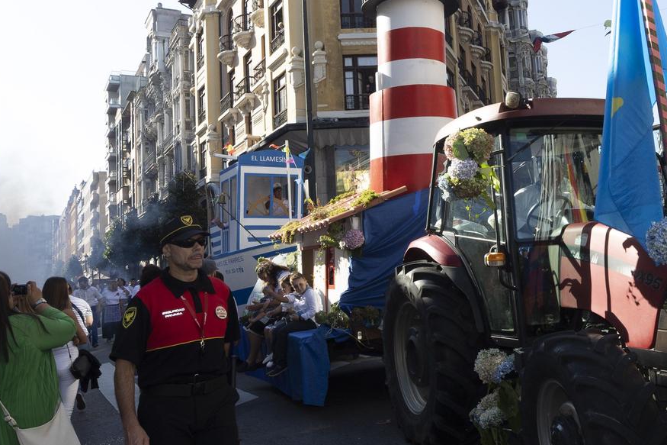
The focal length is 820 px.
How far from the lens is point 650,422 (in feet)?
11.8

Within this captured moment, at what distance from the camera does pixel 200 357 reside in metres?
4.02

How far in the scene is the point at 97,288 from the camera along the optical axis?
90.7 feet

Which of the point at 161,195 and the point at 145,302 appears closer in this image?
the point at 145,302

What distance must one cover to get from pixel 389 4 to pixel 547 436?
1004 centimetres

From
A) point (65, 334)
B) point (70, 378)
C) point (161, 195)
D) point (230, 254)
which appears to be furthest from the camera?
point (161, 195)

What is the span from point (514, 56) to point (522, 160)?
181ft

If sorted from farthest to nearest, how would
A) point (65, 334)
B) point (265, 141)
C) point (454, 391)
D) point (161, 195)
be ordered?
point (161, 195)
point (265, 141)
point (454, 391)
point (65, 334)

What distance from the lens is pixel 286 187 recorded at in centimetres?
1607

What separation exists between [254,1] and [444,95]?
2599cm

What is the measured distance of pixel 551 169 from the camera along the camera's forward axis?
5.42m

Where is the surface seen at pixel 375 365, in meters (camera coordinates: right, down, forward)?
(0.58, 1.88, 10.91)

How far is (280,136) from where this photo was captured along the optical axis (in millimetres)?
32136

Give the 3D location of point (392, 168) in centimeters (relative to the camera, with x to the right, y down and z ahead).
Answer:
(91, -83, 1231)

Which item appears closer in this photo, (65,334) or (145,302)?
(145,302)

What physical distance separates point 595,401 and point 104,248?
56.2 metres

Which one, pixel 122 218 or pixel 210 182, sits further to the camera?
pixel 122 218

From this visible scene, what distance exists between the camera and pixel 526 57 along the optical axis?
59.8 metres

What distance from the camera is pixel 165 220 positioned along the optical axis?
39544 mm

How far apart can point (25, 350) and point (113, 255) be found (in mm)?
47194

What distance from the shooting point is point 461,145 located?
18.4 feet

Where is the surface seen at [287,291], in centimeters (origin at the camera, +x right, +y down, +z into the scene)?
(-54, 85, 1028)

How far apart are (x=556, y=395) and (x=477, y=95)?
123 ft
